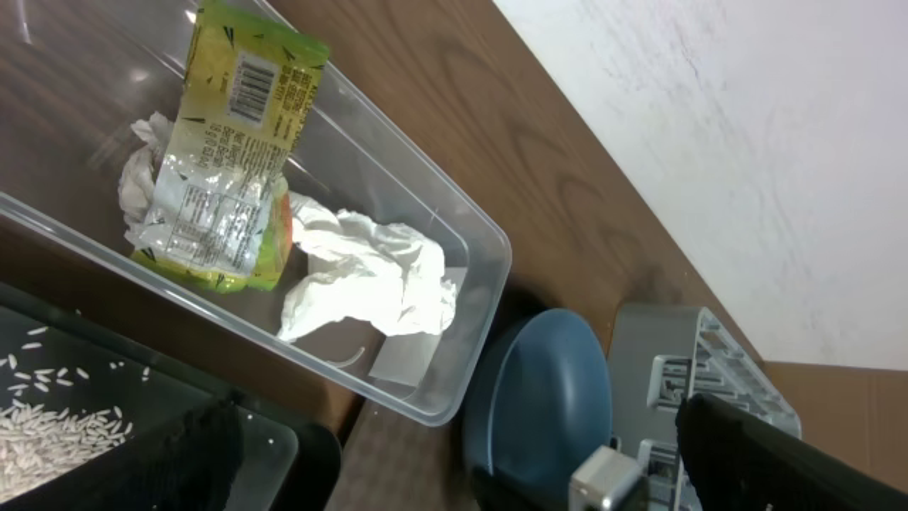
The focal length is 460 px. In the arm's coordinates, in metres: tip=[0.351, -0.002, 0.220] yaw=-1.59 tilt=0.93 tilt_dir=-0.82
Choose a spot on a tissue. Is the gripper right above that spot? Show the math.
Tissue: at (373, 283)
Going straight down, the gripper lands at: (173, 351)
Offset right in the image ≈ 0.091 m
Offset up in the image ≈ 0.042 m
Image right, in the arm's axes = (cos(yaw), sin(yaw)) = (cos(-1.59), sin(-1.59)) = (-0.019, -1.000)
Image up, in the arm's axes = (-sin(yaw), cos(yaw)) = (1.000, -0.019)
Move = offset right × image right + offset up × image up = 0.091 × (-0.019, -1.000) + 0.042 × (1.000, -0.019) = (0.040, -0.092) m
Target = tip + move = (0.351, -0.002) + (0.040, -0.092) = (0.391, -0.094) m
Distance to move = √(0.040² + (-0.092)²) = 0.100 m
Lined up (within 0.02 m)? 0.100 ≥ 0.02, so no
